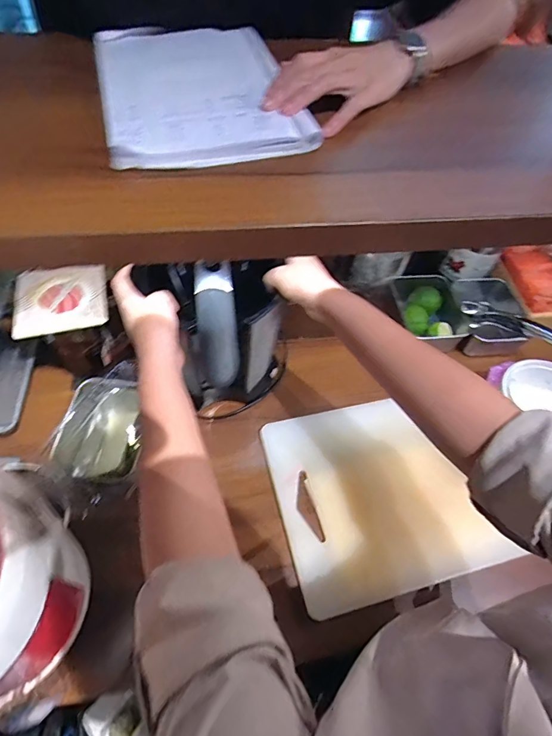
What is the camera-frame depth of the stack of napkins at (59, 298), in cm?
49.5
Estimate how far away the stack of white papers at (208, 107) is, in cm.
42.5
